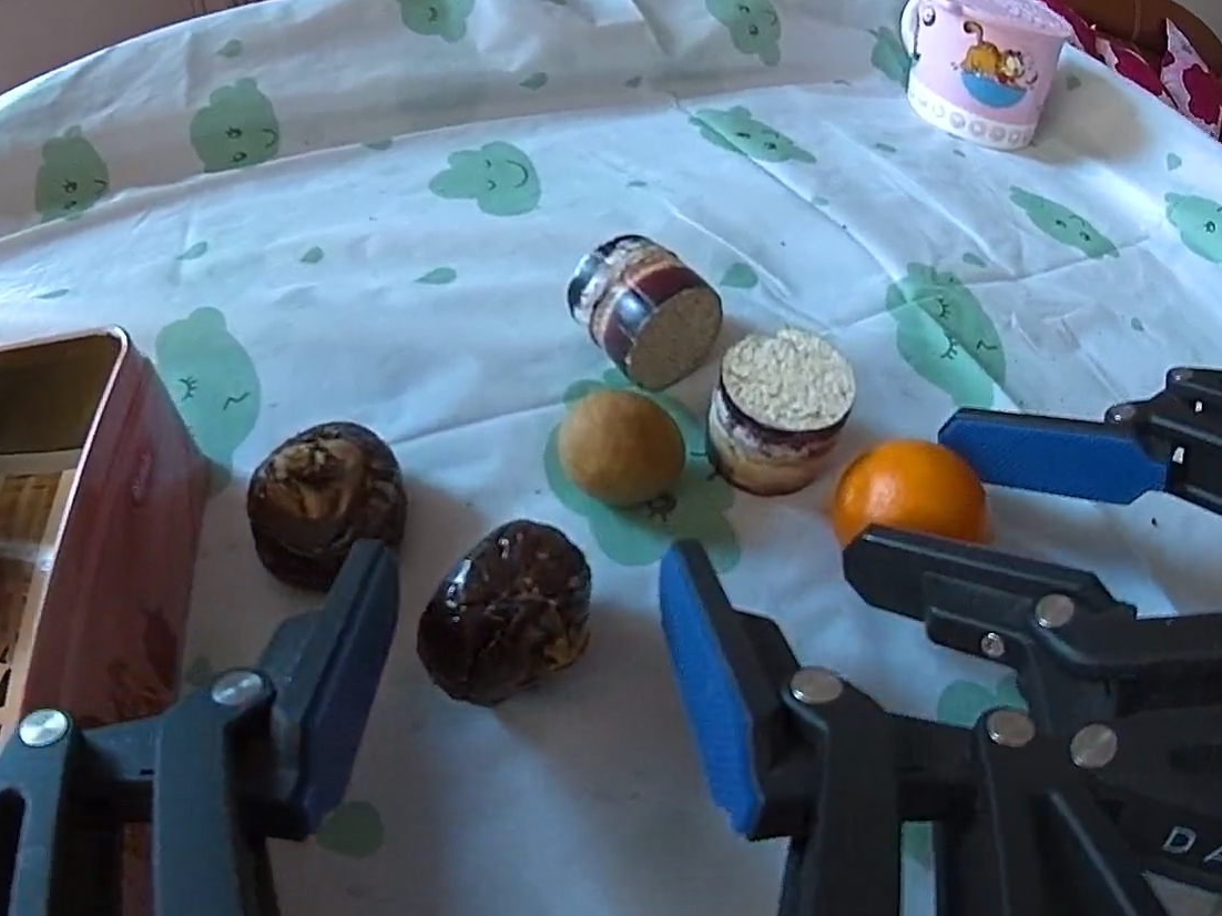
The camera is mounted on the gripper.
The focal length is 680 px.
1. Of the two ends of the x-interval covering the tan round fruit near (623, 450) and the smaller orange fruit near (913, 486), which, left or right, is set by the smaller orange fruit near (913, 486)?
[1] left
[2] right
[2]
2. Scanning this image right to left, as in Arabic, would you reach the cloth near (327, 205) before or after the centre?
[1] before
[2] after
[2]
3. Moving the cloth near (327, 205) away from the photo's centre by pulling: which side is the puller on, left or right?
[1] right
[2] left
[2]
